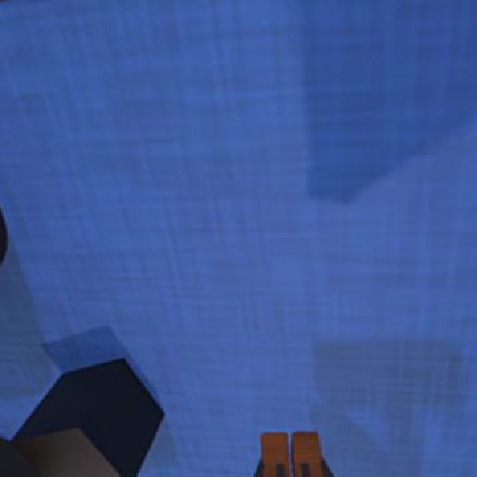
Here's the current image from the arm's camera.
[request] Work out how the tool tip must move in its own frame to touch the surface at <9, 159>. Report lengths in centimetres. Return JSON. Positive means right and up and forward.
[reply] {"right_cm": -11.4, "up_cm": 5.5, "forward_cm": 9.9}
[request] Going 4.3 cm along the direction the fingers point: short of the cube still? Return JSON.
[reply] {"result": true}
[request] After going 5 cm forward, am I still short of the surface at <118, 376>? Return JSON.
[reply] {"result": true}
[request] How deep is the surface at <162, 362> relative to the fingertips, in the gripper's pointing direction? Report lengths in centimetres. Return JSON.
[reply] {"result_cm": 9.2}
